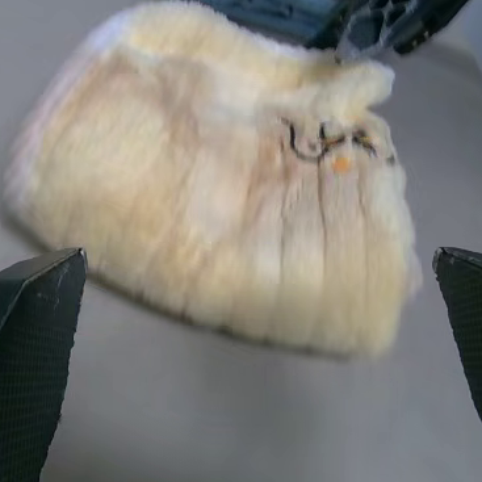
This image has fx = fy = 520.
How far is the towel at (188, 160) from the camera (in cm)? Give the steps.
Actual span ≈ 12.7 cm
Endpoints: (34, 110), (413, 235)
Span in the image = √((413 - 34)² + (235 - 110)²) = 399 px
Depth = focal length · actual span / span in the image = 520 · 12.7 / 399 = 16.6 cm
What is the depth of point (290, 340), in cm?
15.3
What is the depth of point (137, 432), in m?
0.12
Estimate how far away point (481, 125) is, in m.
0.33
